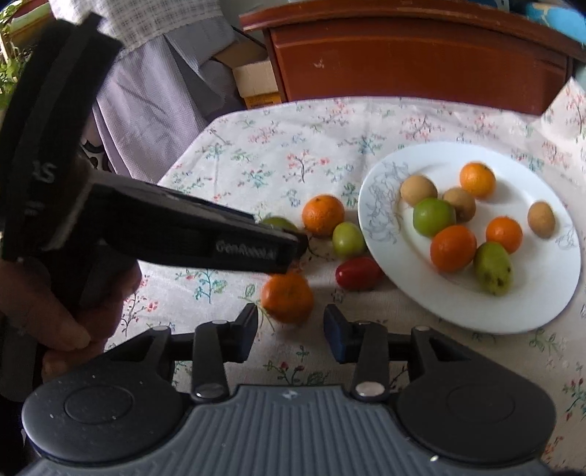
Is the spot at (93, 308) nearer to the point the photo was taken from than the spot at (196, 186)?
Yes.
Camera-to-spot at (177, 117) range (centimetres)? Tell me briefly.
I'd say 49.7 cm.
closest to cam between the spot at (368, 33) and the spot at (174, 149)? Tell me briefly.
The spot at (368, 33) is in front.
